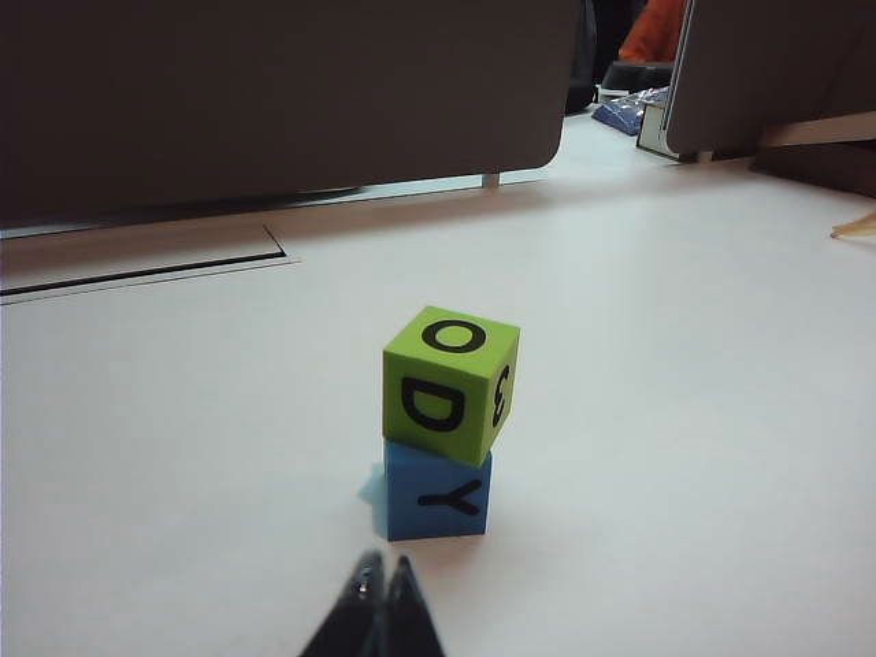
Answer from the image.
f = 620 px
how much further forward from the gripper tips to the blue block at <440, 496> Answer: 16.0 centimetres in the pointing direction.
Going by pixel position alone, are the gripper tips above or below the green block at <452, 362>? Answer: In the camera image, the gripper tips are below the green block at <452, 362>.
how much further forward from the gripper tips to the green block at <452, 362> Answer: 16.7 centimetres in the pointing direction.
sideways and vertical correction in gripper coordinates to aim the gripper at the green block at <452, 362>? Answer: Shift 0.9 centimetres to the right and 6.5 centimetres down.
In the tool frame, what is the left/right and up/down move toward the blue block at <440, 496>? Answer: The alignment correction needed for the blue block at <440, 496> in the gripper frame is 0.3 centimetres to the right and 13.7 centimetres down.
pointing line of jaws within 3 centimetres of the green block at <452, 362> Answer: nope
